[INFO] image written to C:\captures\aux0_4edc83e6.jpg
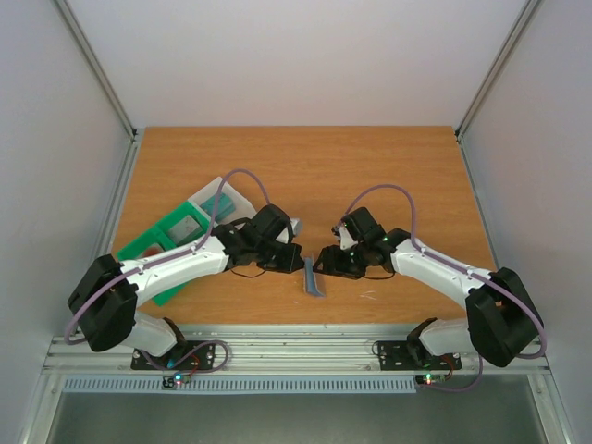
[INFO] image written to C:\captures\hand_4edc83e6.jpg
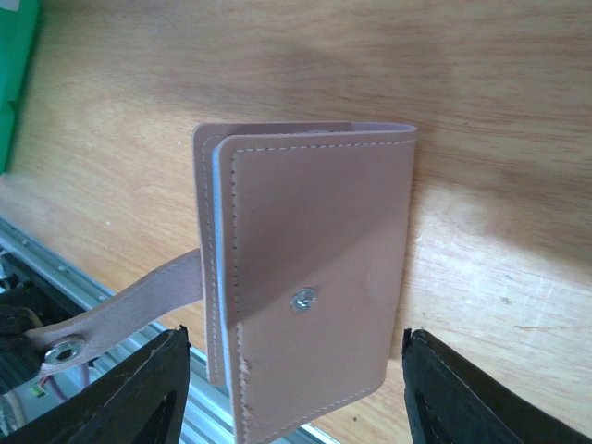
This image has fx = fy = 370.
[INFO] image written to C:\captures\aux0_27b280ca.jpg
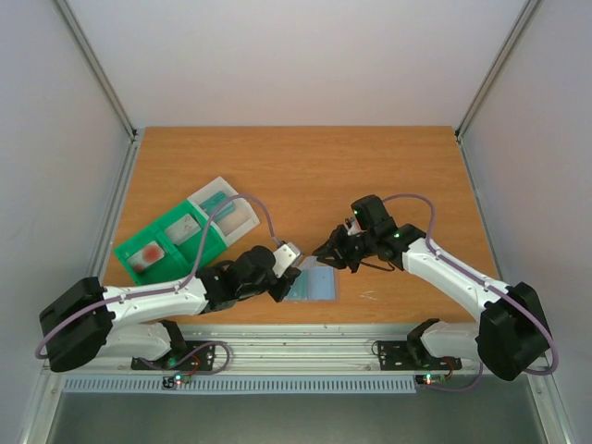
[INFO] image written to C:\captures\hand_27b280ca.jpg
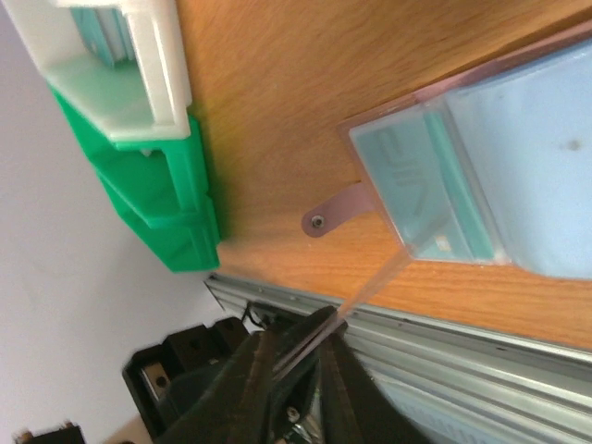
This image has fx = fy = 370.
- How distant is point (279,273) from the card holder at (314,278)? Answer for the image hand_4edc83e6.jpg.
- Roughly 14mm.
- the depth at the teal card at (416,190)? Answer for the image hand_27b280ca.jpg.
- Around 200mm.
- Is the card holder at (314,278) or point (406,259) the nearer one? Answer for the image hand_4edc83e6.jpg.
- That would be the card holder at (314,278).
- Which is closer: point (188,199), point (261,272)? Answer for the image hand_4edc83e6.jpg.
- Closer: point (261,272)
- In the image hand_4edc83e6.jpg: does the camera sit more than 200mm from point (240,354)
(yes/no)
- no
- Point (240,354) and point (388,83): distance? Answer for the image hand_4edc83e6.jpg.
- They're about 105mm apart.
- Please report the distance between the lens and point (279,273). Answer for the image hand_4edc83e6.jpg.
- Somewhere near 109mm.
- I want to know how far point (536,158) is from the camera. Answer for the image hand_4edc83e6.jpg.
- Maybe 110mm.
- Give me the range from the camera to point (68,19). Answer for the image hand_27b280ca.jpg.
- Around 348mm.
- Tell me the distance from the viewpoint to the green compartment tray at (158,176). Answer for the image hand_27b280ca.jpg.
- Depth: 438mm.
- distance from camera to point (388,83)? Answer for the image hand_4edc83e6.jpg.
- Looks like 130mm.
